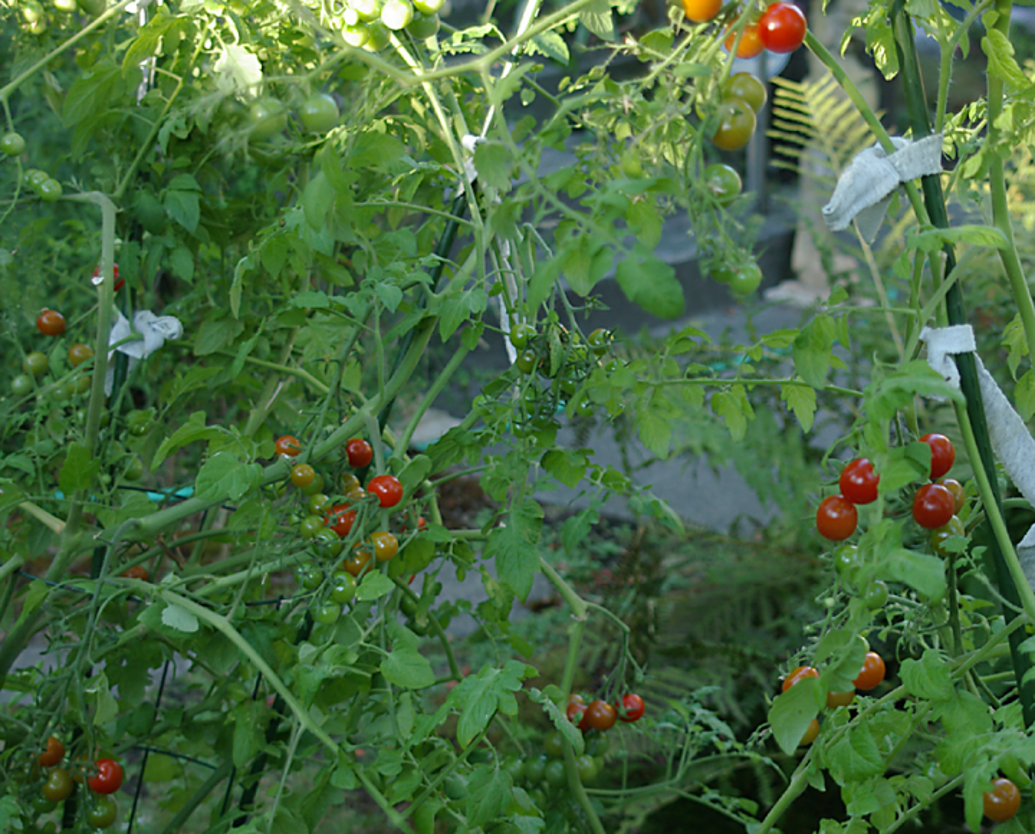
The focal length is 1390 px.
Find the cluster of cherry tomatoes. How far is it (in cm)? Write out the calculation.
Pixel: (341, 522)
Opposite edges: (337, 620), (345, 445)
Size in pixels = sqrt((345 - 337)**2 + (620 - 445)**2) = 175 px
True size ~ 12.7 cm
Distance = focal length * true size / size in pixels = 1390 * 12.7 / 175 = 100.9 cm
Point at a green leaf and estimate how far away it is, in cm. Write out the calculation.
Pixel: (518, 547)
Opposite edges: (515, 593), (526, 498)
Size in pixels = sqrt((526 - 515)**2 + (593 - 498)**2) = 96 px
True size ~ 6.8 cm
Distance = focal length * true size / size in pixels = 1390 * 6.8 / 96 = 98.5 cm
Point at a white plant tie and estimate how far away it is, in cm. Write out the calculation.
Pixel: (879, 183)
Opposite edges: (827, 225), (940, 134)
Size in pixels = sqrt((940 - 827)**2 + (225 - 134)**2) = 145 px
True size ~ 9.0 cm
Distance = focal length * true size / size in pixels = 1390 * 9.0 / 145 = 86.3 cm
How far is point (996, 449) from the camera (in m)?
0.868
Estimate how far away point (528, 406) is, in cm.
100.8
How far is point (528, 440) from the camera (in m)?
1.020
